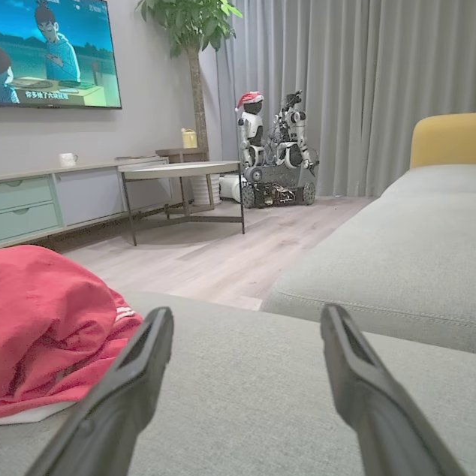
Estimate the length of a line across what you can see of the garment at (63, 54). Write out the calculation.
True size ≈ 27.5 cm
Edge pixels: (63, 34), (63, 79)
Size in the image = 79 - 34 = 45 px
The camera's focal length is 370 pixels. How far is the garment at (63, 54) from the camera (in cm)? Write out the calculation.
Distance = focal length * true size / size in the image = 370 * 27.5 / 45 = 226.1 cm
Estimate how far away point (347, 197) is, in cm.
357.7
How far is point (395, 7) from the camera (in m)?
2.984
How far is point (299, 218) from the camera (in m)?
2.826
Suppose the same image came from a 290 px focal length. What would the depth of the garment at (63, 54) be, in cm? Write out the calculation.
Distance = focal length * true size / size in the image = 290 * 27.5 / 45 = 177.2 cm
